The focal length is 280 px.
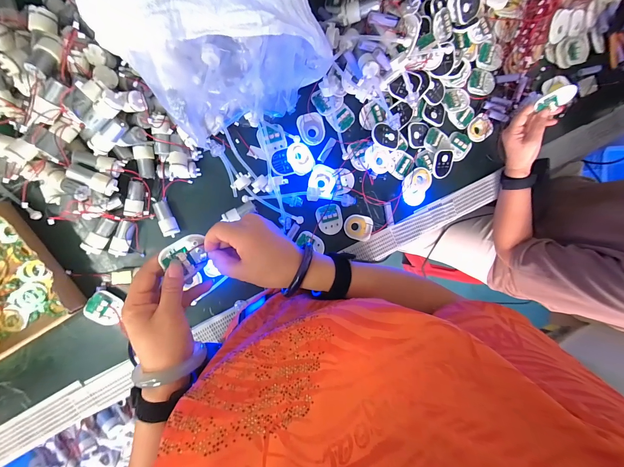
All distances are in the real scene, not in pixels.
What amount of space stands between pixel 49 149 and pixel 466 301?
586 millimetres

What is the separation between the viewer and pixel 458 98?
556 millimetres

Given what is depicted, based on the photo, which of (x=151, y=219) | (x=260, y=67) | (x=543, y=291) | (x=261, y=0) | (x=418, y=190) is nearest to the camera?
(x=261, y=0)

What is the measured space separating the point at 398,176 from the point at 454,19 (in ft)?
1.003

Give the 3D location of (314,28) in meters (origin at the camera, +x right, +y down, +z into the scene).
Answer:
(0.004, -0.305, 0.408)

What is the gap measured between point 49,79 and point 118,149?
11.1cm

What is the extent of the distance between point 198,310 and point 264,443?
1.151 ft

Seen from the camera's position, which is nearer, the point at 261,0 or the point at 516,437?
the point at 516,437

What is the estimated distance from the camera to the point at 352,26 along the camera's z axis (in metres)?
0.467

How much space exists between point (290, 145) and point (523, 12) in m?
0.525

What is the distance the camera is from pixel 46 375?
1.549 feet

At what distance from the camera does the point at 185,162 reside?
1.493 feet

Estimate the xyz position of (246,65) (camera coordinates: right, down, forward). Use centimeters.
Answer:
(-10.5, -26.8, 44.0)

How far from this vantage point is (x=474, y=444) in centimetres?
16.3

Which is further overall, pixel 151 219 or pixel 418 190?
pixel 418 190

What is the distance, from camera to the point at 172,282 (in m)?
0.302

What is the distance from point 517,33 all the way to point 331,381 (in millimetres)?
736

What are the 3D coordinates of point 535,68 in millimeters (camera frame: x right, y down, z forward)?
(460, -340, 566)

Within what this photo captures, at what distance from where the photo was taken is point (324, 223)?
54.1cm

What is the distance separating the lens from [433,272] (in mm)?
1180

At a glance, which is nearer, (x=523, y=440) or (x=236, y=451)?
(x=523, y=440)

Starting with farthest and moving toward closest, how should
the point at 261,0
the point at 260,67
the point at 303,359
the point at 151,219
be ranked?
the point at 151,219, the point at 260,67, the point at 261,0, the point at 303,359

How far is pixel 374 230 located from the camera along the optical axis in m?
0.562
